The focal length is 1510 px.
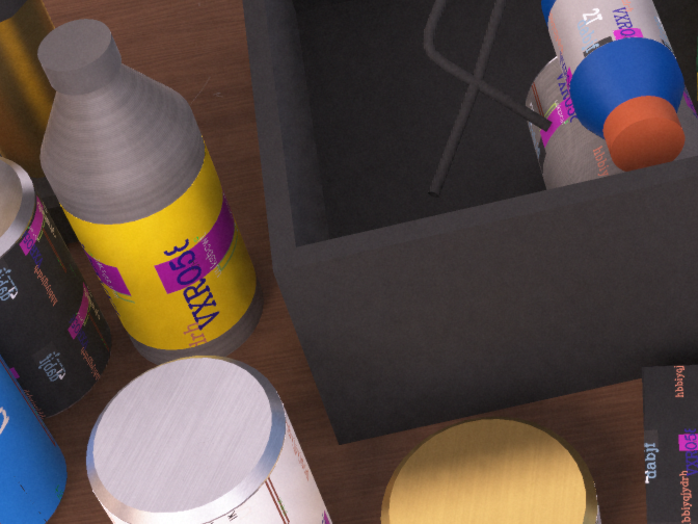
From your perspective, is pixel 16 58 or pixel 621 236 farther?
pixel 16 58

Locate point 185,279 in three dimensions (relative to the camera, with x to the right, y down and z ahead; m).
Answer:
(-0.071, 0.007, 0.657)

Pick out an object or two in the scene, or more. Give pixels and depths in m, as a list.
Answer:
- bottle (620,76): 0.596 m
- can (15,277): 0.633 m

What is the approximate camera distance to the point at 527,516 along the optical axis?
0.576 m

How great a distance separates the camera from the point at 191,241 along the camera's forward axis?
2.118 ft

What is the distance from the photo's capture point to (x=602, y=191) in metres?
0.559

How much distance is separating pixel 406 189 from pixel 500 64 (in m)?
0.095

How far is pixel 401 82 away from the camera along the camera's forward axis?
792 millimetres

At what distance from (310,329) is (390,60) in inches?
9.91

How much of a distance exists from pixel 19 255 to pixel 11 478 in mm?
93

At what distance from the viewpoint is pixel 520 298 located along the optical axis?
1.958 ft

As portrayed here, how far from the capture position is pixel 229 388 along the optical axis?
0.549 m

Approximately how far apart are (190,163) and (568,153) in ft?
0.533

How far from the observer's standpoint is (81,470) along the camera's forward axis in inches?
26.64

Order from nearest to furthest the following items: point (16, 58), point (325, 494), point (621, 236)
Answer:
point (621, 236) < point (325, 494) < point (16, 58)

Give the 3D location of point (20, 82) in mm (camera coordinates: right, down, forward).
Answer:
(-154, -84, 708)

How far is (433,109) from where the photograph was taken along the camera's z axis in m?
0.774
